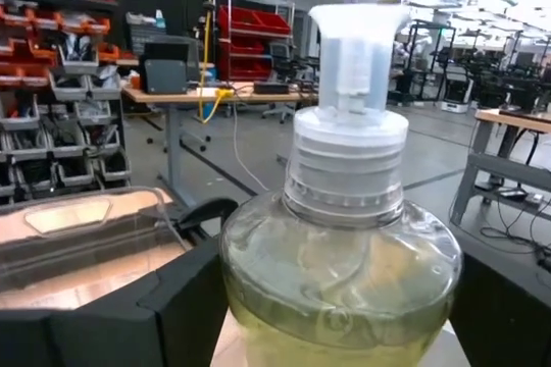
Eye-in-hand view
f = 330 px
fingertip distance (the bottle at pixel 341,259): 3 centimetres
